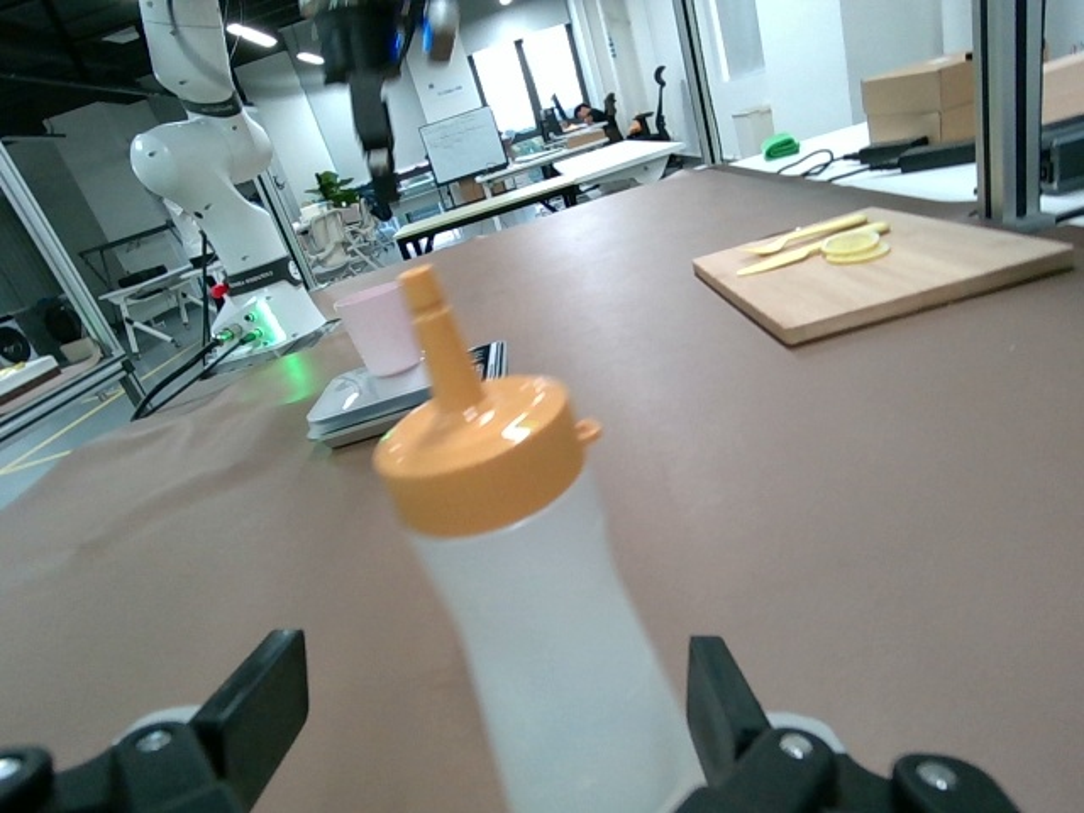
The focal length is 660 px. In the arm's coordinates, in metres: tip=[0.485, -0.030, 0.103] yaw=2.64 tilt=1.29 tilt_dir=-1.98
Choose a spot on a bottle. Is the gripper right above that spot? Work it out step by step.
Bottle: at (483, 470)
Going straight down, the gripper lands at: (503, 648)
Error right in the image ~ 0.011 m (measured parallel to the ground, though from here the point appears left of the landing spot)
Error up in the image ~ 0.004 m
Image right, in the arm's axes = (cos(yaw), sin(yaw)) = (cos(2.64), sin(2.64)) = (-0.877, 0.481)
Image up, in the arm's axes = (-sin(yaw), cos(yaw)) = (-0.481, -0.877)
Move = error right * image right + error up * image up = 0.011 * (-0.877, 0.481) + 0.004 * (-0.481, -0.877) = (-0.012, 0.002) m
Target = tip + move = (0.485, -0.030) + (-0.012, 0.002) = (0.473, -0.028) m
Length of the move = sqrt((-0.012)**2 + 0.002**2) = 0.012 m
Lined up (within 0.02 m)? 0.012 < 0.02, so yes
